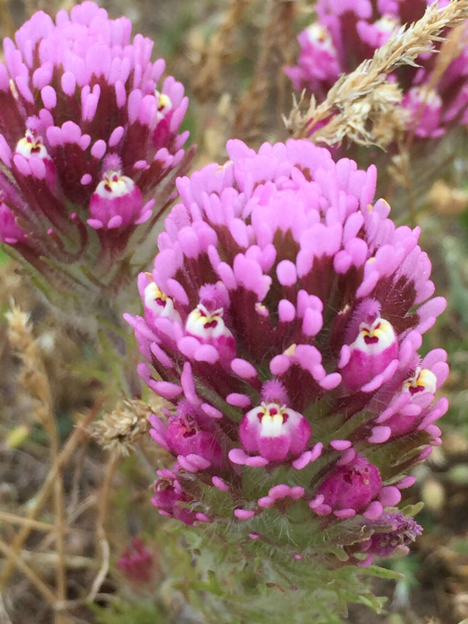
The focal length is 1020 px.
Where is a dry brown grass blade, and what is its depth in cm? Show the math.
Position in the image: (47, 421)
Opposite edges: (12, 303), (62, 620)
Apparent size = sqrt((62 - 12)^2 + (620 - 303)^2) = 321 px
Actual size ≈ 4.3 cm
Depth = focal length * actual size / apparent size = 1020 * 4.3 / 321 = 13.7 cm
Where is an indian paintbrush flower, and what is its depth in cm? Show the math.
Position in the image: (290, 351)
Opposite edges: (272, 145), (306, 557)
Apparent size = sqrt((306 - 272)^2 + (557 - 145)^2) = 413 px
Actual size ≈ 4.2 cm
Depth = focal length * actual size / apparent size = 1020 * 4.2 / 413 = 10.4 cm
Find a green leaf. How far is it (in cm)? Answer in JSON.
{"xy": [381, 572], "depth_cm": 11.3}
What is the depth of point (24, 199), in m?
0.124
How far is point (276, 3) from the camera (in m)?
0.165
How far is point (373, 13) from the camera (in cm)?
15.5
